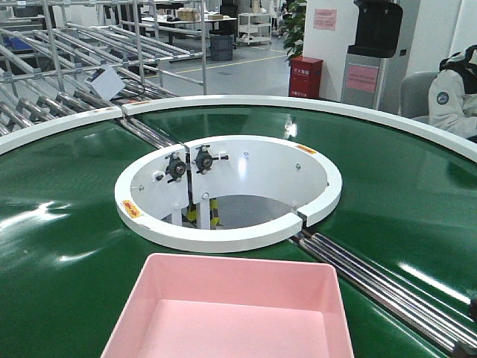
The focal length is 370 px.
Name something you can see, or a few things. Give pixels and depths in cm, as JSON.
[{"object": "pink plastic bin", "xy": [174, 297], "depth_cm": 67.8}, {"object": "black water dispenser stand", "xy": [374, 68], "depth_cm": 328.3}, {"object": "metal roller rack", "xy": [59, 59], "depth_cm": 218.3}, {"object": "white grey box device", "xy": [106, 81], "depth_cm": 199.1}, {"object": "white inner conveyor ring", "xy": [209, 193], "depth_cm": 136.1}]
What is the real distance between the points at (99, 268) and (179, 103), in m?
1.10
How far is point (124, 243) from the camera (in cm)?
83.3
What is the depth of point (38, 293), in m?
0.71
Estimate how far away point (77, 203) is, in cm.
99.4
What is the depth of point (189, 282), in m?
0.66
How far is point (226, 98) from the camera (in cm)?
177.5
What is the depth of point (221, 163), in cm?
132.8
